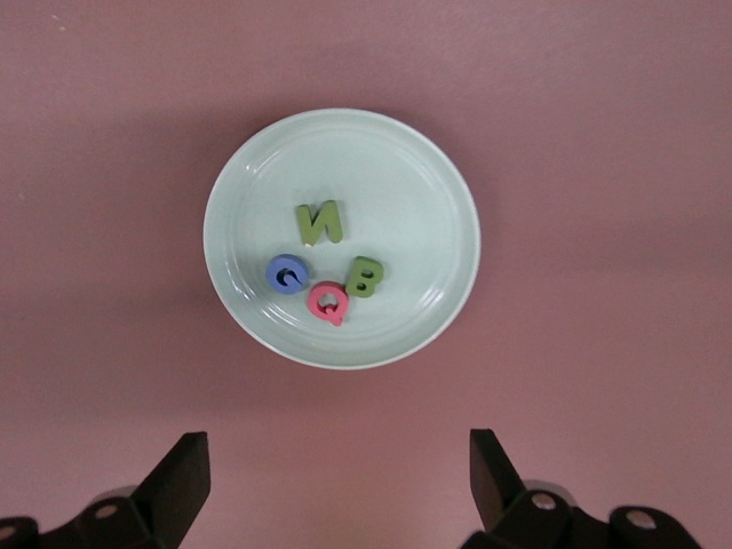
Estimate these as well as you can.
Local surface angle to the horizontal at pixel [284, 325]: 28°
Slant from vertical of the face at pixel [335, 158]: 85°
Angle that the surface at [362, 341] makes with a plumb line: 59°
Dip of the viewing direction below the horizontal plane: 67°
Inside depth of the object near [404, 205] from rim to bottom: 2.2 centimetres
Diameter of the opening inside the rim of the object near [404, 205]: 18.9 centimetres
